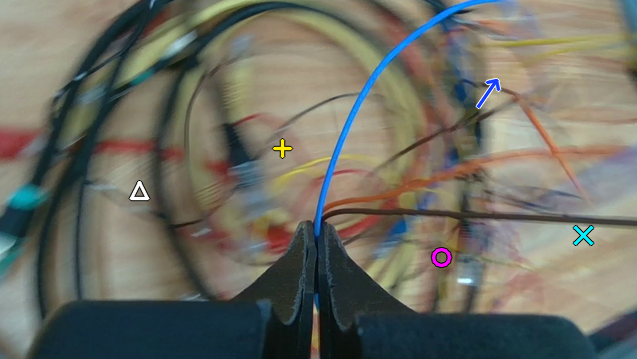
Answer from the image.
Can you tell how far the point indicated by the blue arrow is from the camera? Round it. I'd say 33 cm.
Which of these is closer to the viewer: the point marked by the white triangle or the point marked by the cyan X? The point marked by the white triangle is closer.
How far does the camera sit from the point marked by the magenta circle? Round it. Maybe 28 cm.
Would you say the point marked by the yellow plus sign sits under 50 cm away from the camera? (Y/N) Y
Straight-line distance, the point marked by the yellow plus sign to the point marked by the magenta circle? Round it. The distance is about 14 cm.
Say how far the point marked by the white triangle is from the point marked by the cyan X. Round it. Estimated: 38 cm.
